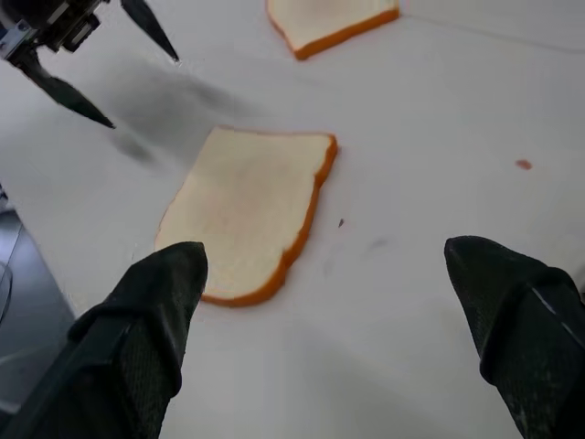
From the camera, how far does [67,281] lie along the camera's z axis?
0.25 m

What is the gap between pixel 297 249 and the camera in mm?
219

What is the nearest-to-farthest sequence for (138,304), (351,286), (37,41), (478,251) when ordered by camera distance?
(138,304) < (478,251) < (351,286) < (37,41)

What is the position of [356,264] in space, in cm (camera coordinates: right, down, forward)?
(3.9, 2.6, 20.9)

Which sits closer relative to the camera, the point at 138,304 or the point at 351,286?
the point at 138,304

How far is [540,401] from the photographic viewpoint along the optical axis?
0.06m

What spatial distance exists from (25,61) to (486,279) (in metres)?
0.29

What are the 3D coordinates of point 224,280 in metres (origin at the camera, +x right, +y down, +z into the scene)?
(-0.037, 0.036, 0.212)

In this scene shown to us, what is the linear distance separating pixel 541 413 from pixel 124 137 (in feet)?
1.14

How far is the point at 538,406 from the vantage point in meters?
0.06

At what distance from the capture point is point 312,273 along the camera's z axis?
0.696 ft

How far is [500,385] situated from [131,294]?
0.08 metres

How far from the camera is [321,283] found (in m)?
0.21

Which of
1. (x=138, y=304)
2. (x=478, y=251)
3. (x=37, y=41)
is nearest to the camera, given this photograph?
(x=138, y=304)

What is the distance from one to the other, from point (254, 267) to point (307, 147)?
0.313 feet

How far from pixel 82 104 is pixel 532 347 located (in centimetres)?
29.0

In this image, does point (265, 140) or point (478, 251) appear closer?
point (478, 251)

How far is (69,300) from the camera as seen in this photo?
0.795 ft

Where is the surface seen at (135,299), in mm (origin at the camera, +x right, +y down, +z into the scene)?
(-28, 15, 67)

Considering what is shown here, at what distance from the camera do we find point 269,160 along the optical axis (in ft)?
0.85

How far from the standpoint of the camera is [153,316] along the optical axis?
65mm

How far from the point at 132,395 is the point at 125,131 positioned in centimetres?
32.1

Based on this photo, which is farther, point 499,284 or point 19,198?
point 19,198
